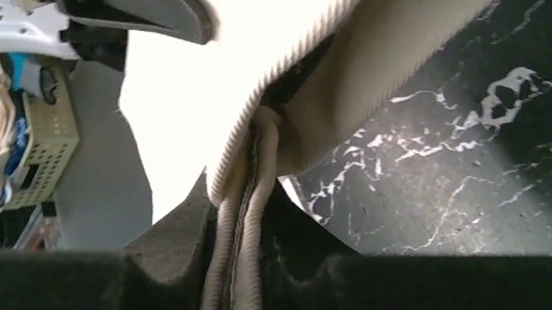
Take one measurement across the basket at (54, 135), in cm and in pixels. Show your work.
Actual span ≈ 25.5 cm
Edge pixels: (35, 204), (60, 66)
Apparent span = sqrt((60 - 35)^2 + (204 - 66)^2) = 140 px
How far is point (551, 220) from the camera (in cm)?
26.9
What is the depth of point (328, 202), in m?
0.39
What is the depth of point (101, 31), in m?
0.44
